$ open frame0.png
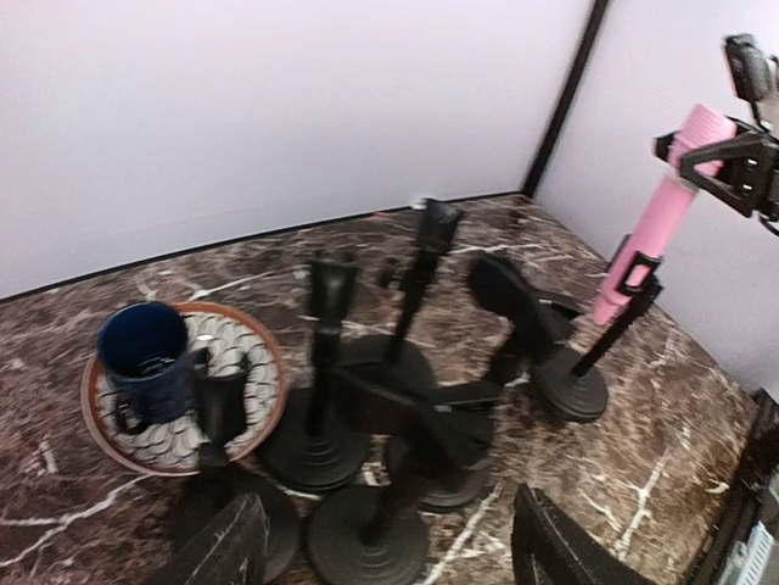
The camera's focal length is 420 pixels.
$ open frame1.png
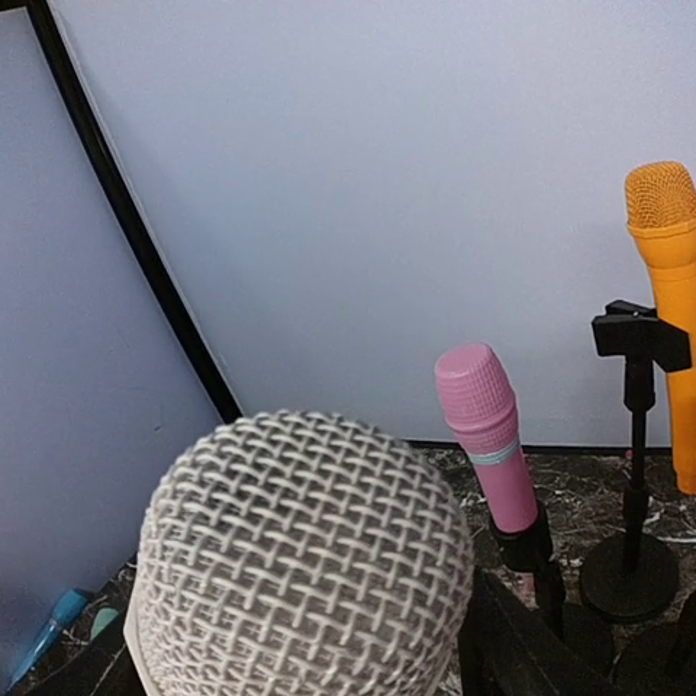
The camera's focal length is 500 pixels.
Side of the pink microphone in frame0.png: right.
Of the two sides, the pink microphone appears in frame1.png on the right.
